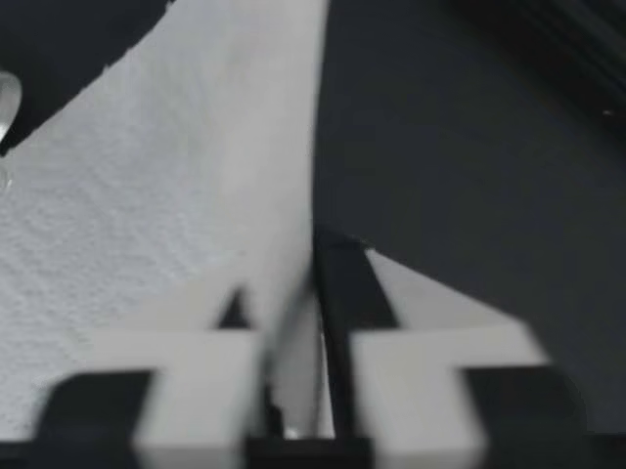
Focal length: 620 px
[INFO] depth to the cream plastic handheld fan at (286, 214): Can't see any cream plastic handheld fan
[INFO] sheet (x, y): (147, 194)
[INFO] depth of the spot at (270, 88): 20.9 cm
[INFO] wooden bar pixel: No wooden bar visible
